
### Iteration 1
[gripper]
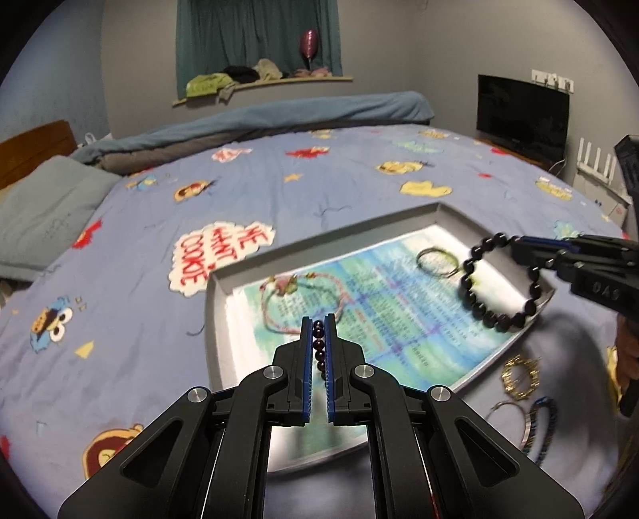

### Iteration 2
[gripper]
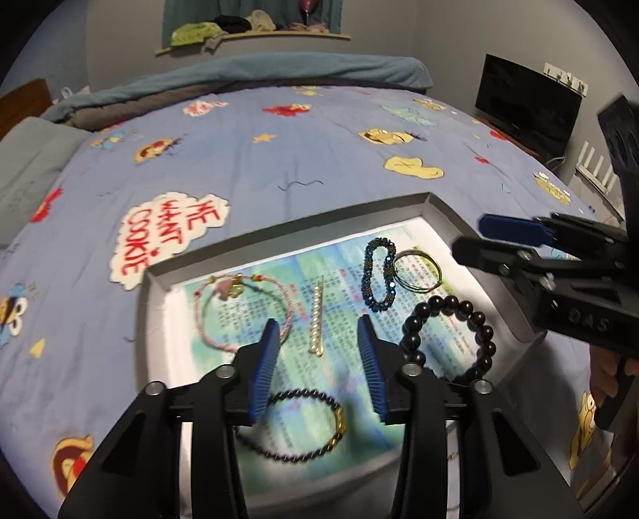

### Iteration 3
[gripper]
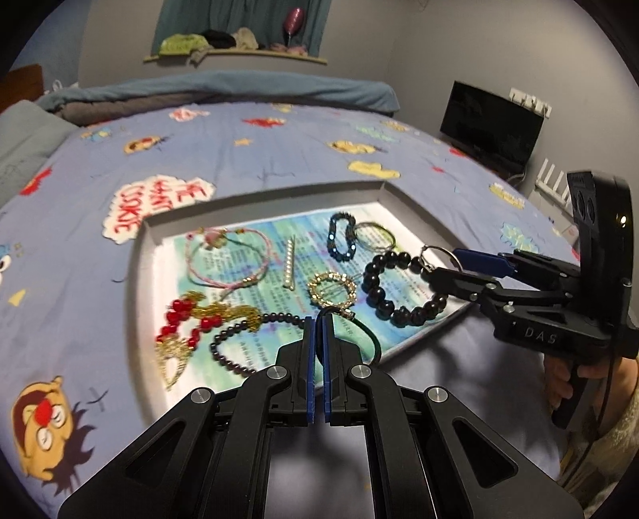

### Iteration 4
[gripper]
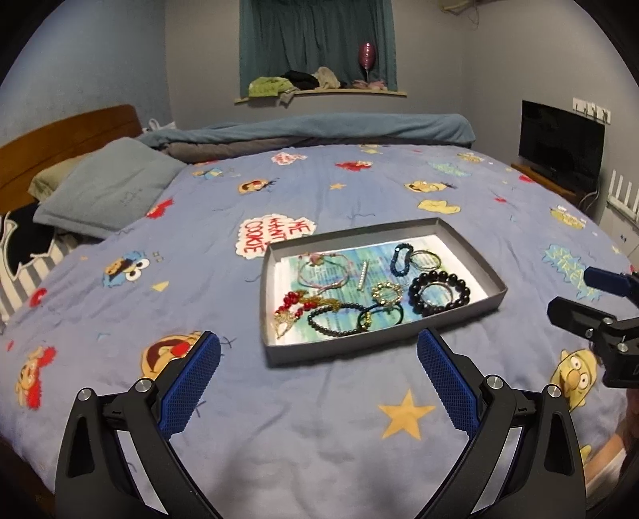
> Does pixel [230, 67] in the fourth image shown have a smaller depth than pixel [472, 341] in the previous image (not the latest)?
Nope
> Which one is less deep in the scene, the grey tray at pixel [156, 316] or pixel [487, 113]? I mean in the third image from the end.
grey tray at pixel [156, 316]
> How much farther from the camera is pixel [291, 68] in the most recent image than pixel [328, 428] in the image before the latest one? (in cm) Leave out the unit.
194.1
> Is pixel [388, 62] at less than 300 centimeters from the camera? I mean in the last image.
Yep
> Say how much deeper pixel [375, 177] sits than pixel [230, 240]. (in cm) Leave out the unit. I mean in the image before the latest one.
17.0
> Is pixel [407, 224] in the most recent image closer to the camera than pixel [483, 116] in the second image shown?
Yep
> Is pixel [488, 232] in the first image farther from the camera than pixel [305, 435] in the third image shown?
Yep
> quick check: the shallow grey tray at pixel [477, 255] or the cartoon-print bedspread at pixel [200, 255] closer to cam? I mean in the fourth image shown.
shallow grey tray
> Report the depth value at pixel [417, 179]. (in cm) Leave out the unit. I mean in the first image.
45.2
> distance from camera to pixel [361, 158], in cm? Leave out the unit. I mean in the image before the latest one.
46.3
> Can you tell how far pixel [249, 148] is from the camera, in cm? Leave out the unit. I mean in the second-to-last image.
42.9
